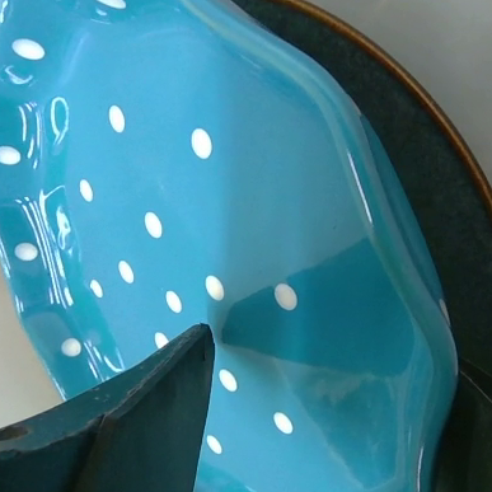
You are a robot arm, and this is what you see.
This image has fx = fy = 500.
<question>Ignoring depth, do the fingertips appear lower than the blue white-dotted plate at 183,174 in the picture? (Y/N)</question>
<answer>Y</answer>
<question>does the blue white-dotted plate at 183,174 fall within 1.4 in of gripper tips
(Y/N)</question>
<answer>N</answer>
